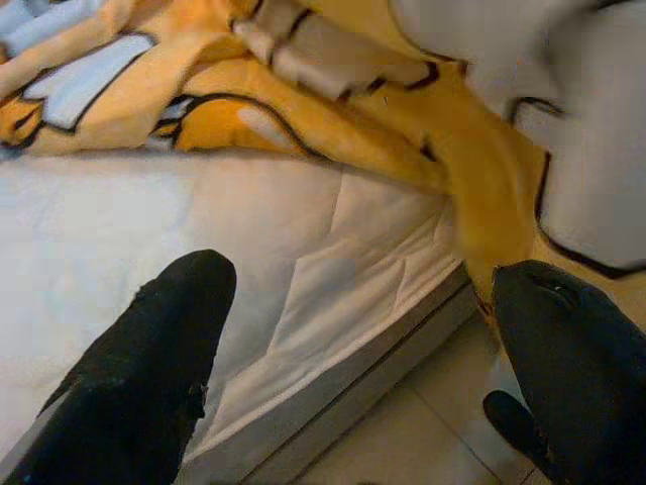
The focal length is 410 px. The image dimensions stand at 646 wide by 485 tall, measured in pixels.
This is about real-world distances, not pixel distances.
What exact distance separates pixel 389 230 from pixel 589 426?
295mm

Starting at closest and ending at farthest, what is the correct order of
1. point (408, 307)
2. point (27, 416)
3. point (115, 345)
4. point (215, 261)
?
point (115, 345) → point (215, 261) → point (27, 416) → point (408, 307)

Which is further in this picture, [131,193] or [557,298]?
[131,193]

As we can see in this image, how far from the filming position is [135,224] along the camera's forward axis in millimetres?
316

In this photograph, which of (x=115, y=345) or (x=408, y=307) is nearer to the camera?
(x=115, y=345)

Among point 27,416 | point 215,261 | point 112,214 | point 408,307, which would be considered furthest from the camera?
point 408,307

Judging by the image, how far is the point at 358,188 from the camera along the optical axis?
336 mm

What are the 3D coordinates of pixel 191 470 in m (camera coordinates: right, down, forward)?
(-0.117, 0.194, 0.351)

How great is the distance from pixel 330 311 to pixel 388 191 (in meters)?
0.114

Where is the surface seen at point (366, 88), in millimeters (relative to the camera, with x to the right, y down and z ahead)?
(29, -116, 308)

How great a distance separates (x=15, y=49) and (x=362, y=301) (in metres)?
0.360

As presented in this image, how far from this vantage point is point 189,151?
0.338 metres

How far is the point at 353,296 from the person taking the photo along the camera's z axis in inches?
14.37

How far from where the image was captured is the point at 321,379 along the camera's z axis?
1.351ft

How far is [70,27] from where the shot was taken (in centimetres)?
36.5

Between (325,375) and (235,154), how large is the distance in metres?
0.223

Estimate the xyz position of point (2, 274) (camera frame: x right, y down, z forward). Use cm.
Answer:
(-24.3, 2.3, 30.6)

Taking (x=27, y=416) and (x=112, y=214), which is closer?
(x=27, y=416)

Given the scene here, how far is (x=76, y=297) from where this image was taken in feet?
0.972

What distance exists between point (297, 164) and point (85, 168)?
180 millimetres

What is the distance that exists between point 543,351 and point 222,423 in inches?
12.48

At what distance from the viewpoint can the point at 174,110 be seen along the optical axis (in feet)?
1.025

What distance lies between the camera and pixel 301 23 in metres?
0.300
